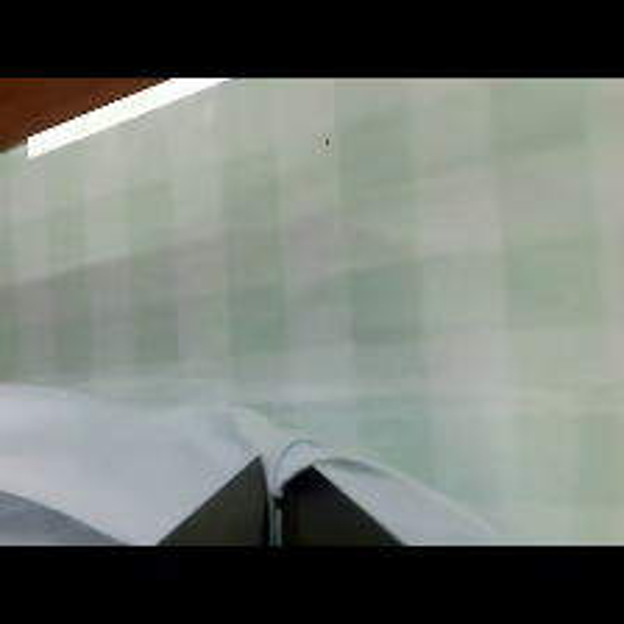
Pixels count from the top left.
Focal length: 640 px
For this image, determine the depth of point (310, 149). A rough figure will do. -> 0.35 meters
What's the range from the camera to point (533, 435)? A rough figure will do. -> 0.29 meters
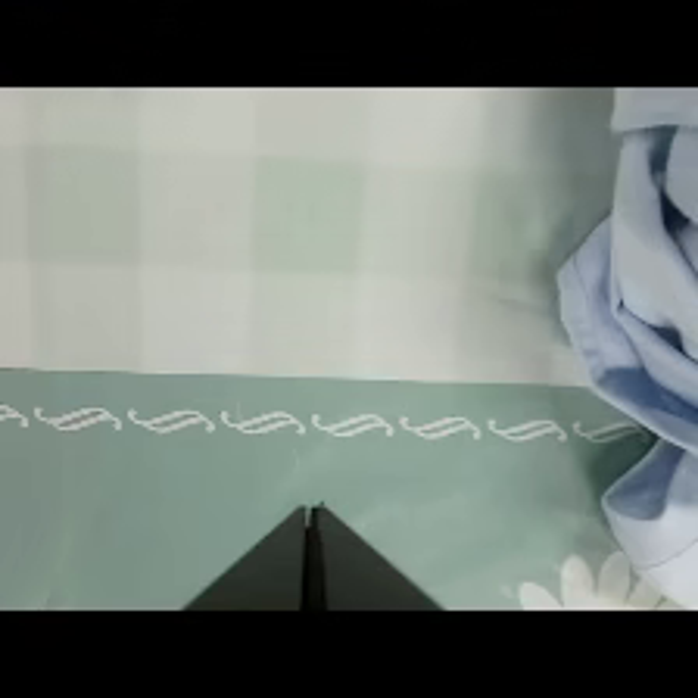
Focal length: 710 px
For this image, determine the depth of point (465, 200). A rough figure will do. -> 0.28 meters
What's the range from the camera to point (587, 406)? A rough figure will do. -> 0.30 meters
